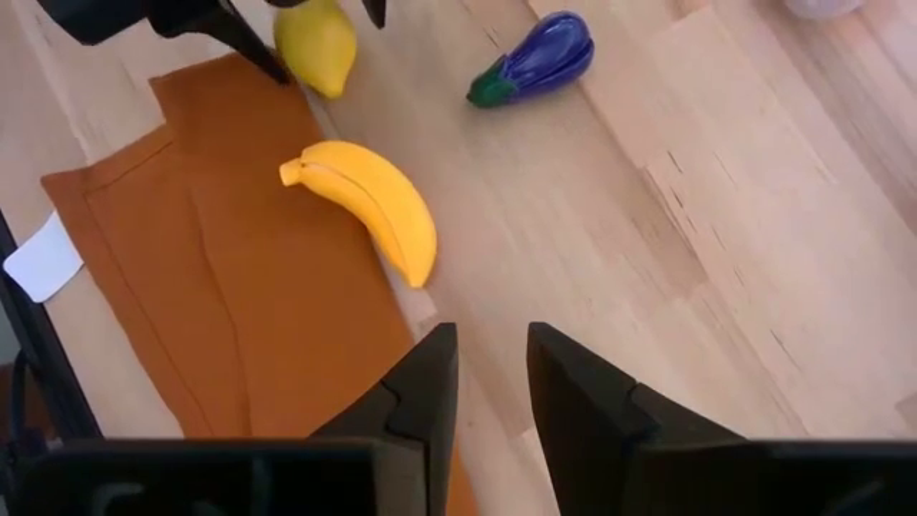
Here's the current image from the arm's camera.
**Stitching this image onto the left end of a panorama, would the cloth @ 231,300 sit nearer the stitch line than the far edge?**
no

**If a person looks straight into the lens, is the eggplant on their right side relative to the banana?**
no

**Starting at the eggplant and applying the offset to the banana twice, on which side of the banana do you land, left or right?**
left

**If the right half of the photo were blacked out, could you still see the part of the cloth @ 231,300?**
yes

